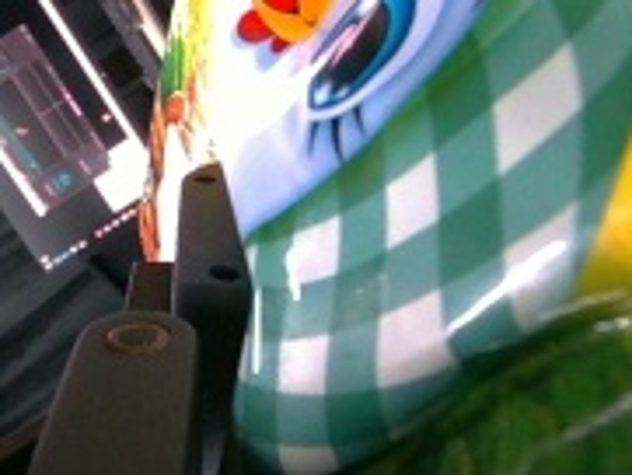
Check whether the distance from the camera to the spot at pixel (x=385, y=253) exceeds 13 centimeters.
no
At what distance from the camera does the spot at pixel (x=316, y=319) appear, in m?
approximately 0.082 meters
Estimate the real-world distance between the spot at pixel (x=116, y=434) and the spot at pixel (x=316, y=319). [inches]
approximately 1.0 inches
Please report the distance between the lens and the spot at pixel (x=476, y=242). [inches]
approximately 2.7 inches
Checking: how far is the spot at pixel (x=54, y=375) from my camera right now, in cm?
approximately 238.2 centimeters
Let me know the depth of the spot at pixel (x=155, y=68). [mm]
approximately 1663 millimeters
